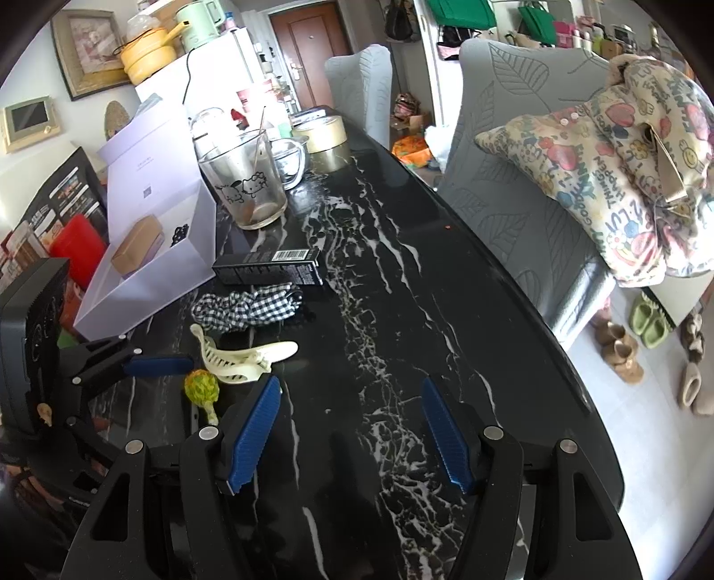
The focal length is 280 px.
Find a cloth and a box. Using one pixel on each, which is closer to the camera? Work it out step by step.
Cloth: at (236, 311), depth ≈ 20.2 cm
Box: at (155, 176), depth ≈ 37.1 cm
Comparison: 20.2 < 37.1
Closer: cloth
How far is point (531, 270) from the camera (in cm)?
31.1
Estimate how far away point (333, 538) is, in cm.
11.0
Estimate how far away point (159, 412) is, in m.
0.183
